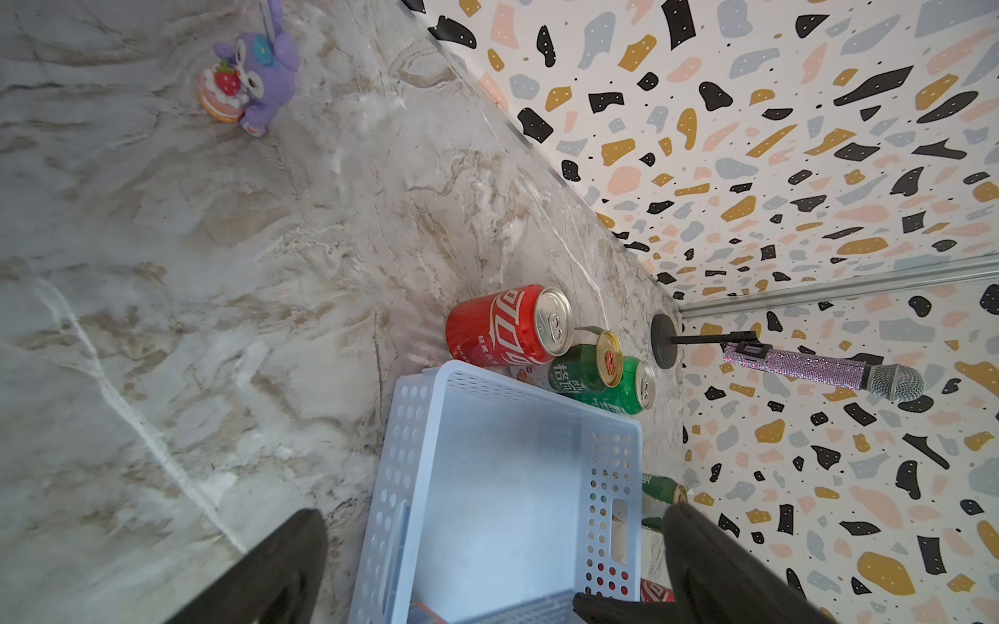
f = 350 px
From fingertips to the bright green can @ (629,397), what's the distance? (in cm) Distance from the claw tips to the bright green can @ (629,397) is estimated at 33.2 centimeters.
How far laterally do the gripper fingers have to travel to be aligned with the red can @ (508,328)? (in cm) The sideways correction needed to align the end effector with the red can @ (508,328) is 1.2 centimeters right.
How deep is the red can @ (508,328) relative to the fingertips, in the gripper's pointing direction? (in cm) In the gripper's forward direction, the gap from the tips to the red can @ (508,328) measures 19.6 centimeters.
